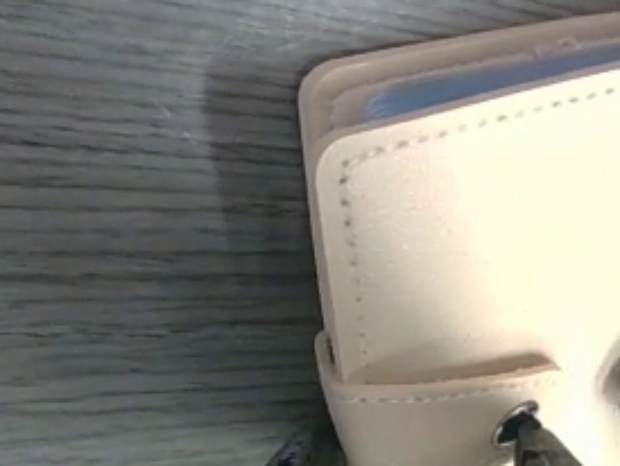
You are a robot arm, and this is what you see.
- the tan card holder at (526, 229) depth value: 13 cm
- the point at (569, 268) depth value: 13 cm
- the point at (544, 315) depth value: 14 cm
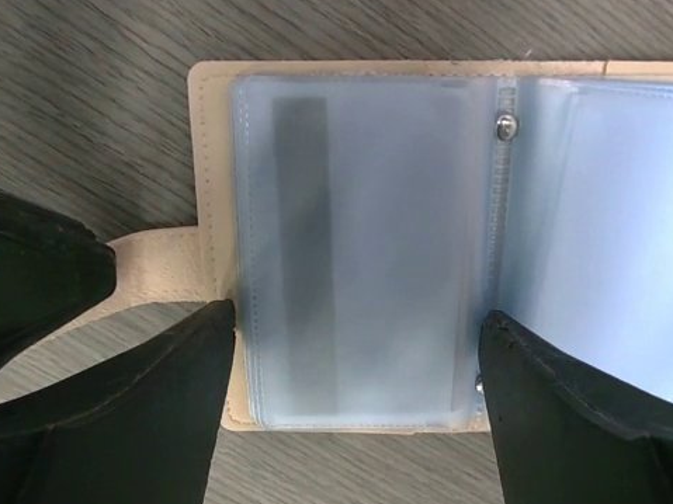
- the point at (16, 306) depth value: 11 cm
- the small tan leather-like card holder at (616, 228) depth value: 14 cm
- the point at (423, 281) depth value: 14 cm
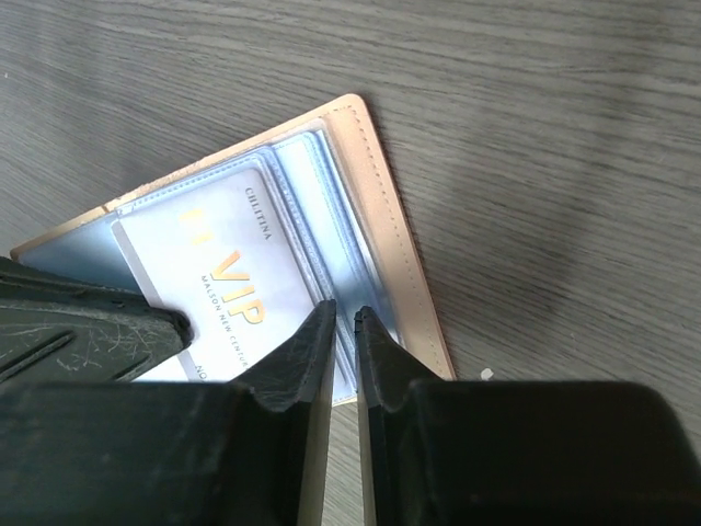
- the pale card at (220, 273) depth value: 15 cm
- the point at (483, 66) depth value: 11 cm
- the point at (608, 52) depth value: 10 cm
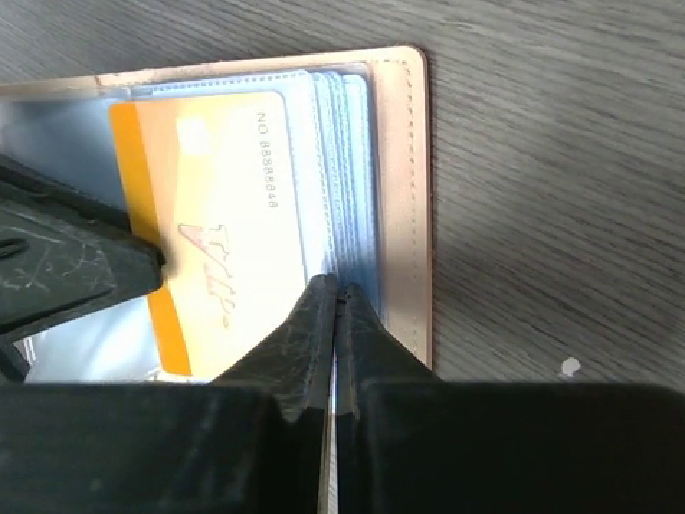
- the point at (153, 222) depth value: 16 cm
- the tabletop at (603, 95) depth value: 11 cm
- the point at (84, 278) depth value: 16 cm
